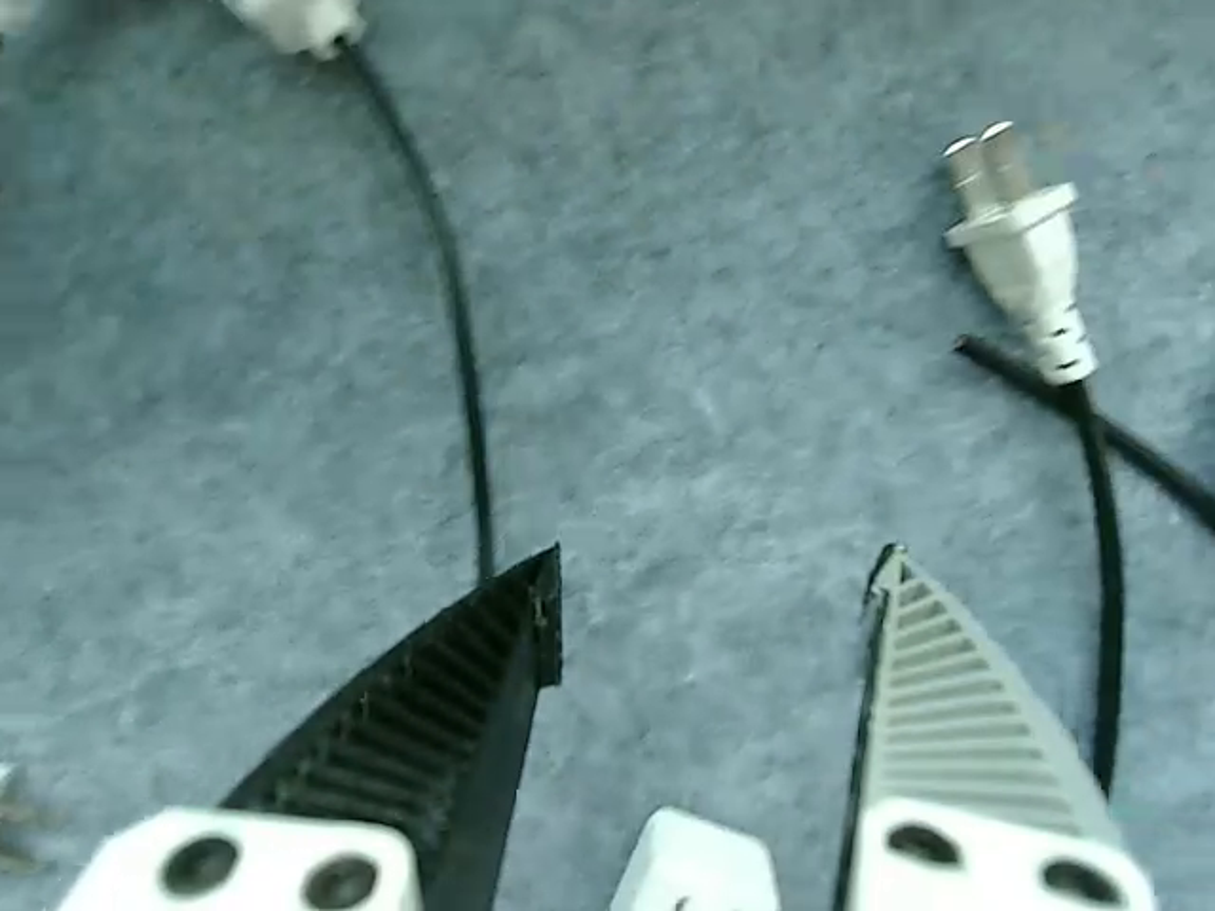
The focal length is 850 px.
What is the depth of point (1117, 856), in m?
0.07
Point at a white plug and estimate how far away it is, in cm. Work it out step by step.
Location: (1014, 232)
Opposite edges: (999, 124), (1025, 335)
Apparent size = √((1025 − 999)² + (335 − 124)²) = 213 px
Physical size ≈ 4.4 cm
Depth = focal length × physical size ÷ apparent size = 850 × 4.4 ÷ 213 = 17.6 cm
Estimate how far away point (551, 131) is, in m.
0.18
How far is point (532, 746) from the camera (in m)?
0.20
